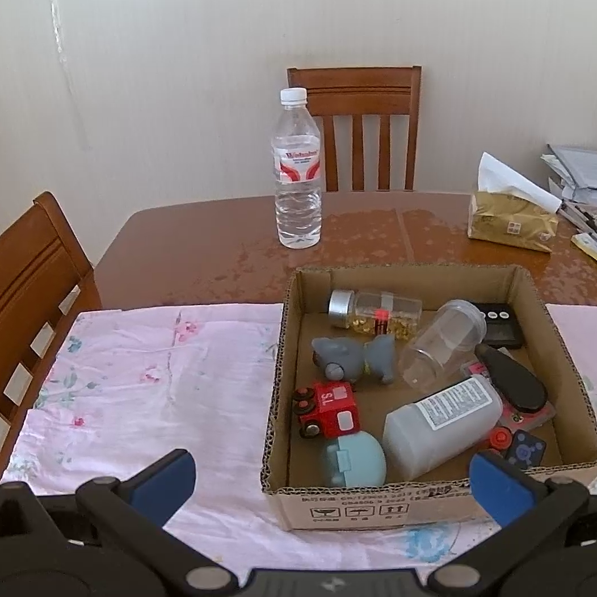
### How wide does the red toy train @ (326, 406) measure? A rough figure will do.
roughly 46 mm

### What distance is there between the red toy train @ (326, 406) and the cardboard box @ (291, 465)? A rough figure will do.
roughly 61 mm

### In this image, which is closer: the white bottle @ (295, 142) or the red toy train @ (326, 406)?
the red toy train

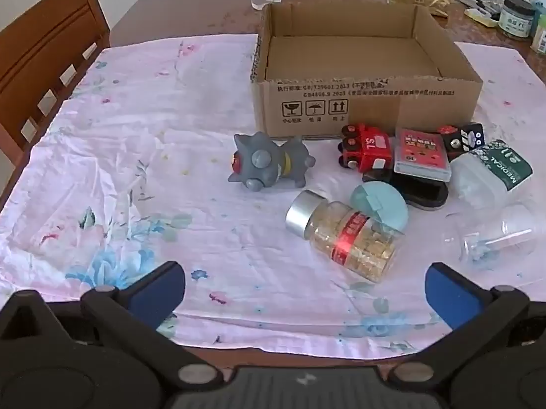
### How wide does the red toy car @ (365, 150) measure? A rough figure will do.
roughly 51 mm

### What distance is there between the cardboard box @ (330, 65) and the grey toy @ (261, 161)? A rough figure will do.
roughly 239 mm

### In this image, which is closer: the grey toy @ (261, 161) or the cardboard box @ (330, 65)?
the grey toy

